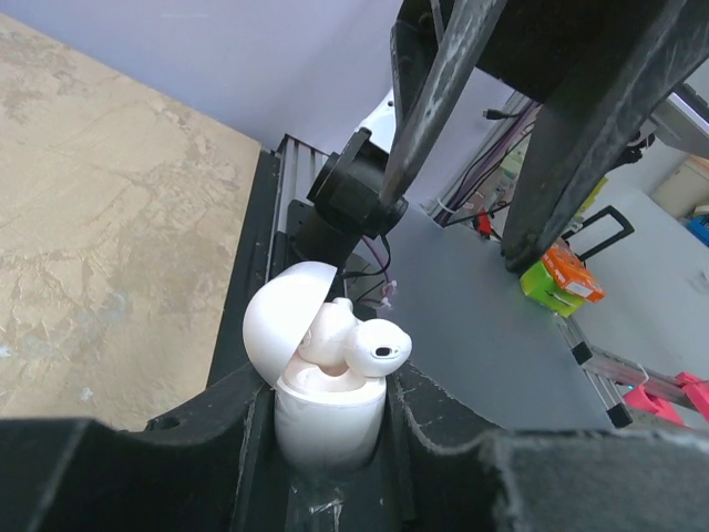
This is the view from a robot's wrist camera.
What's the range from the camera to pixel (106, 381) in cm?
About 27.9 centimetres
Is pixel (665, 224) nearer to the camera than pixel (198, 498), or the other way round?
Pixel (198, 498)
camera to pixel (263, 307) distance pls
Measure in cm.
About 9.1 centimetres
